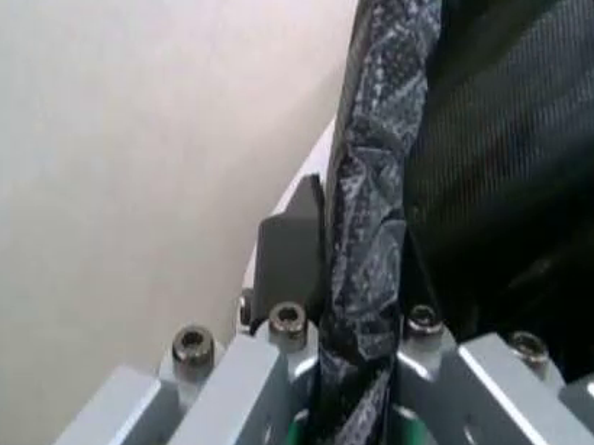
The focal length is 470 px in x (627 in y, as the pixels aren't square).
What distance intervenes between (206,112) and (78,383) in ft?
0.748

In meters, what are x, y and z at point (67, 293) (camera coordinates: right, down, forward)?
(-0.195, 0.045, 0.393)

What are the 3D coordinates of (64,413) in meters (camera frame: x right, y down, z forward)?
(-0.218, 0.134, 0.434)

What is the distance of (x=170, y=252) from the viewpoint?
1.271 feet

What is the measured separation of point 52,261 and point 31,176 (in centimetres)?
5.7

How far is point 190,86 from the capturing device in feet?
1.131

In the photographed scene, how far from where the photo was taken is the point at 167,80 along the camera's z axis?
0.342m

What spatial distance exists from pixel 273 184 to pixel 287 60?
7.5 cm

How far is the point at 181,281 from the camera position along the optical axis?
397 millimetres

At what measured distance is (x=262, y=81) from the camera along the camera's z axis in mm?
347

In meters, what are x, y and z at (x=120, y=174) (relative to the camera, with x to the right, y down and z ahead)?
(-0.138, -0.028, 0.362)

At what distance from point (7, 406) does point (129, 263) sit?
167 millimetres

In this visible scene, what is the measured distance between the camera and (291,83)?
1.146ft

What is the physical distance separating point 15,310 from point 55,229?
0.239 ft

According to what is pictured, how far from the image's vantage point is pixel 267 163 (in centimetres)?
36.8

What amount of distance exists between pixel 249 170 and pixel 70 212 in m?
0.147

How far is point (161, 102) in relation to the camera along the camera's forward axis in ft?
1.138

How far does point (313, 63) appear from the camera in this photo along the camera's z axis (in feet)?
1.132
